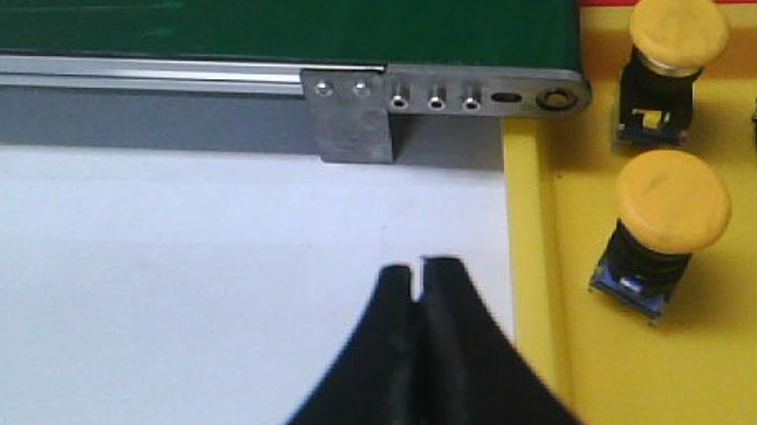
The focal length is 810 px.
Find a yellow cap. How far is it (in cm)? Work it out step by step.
Pixel: (675, 204)
Edge pixels: (617, 201), (729, 201)
Apparent span = 729 - 617 = 112 px
Physical span: about 3.6 cm
Depth = focal length * physical span / apparent span = 810 * 3.6 / 112 = 26.0 cm
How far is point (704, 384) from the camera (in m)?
0.312
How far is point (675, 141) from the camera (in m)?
0.352
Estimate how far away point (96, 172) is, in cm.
37.6
